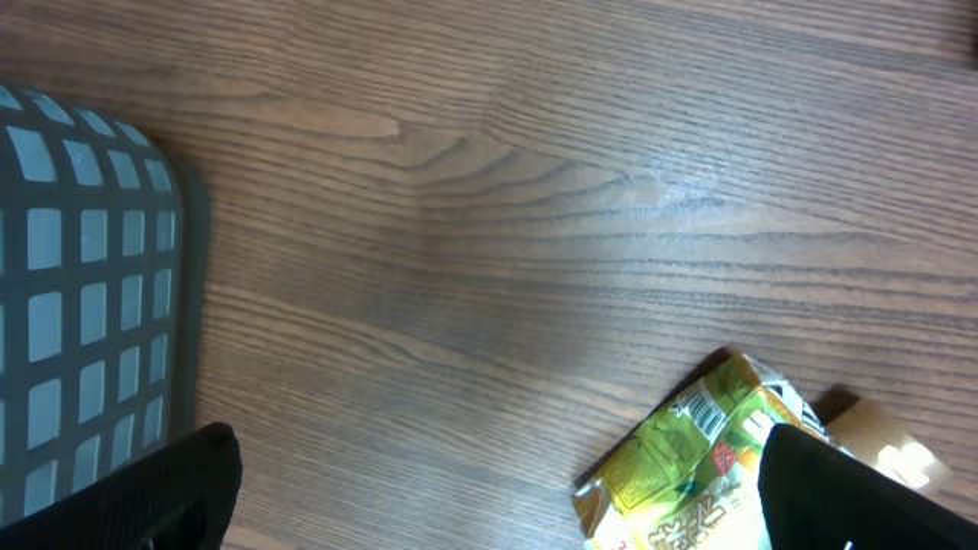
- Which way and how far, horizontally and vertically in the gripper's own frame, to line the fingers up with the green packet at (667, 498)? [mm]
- Right: 92mm, then down: 144mm
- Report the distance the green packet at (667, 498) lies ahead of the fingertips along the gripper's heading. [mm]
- About 109mm
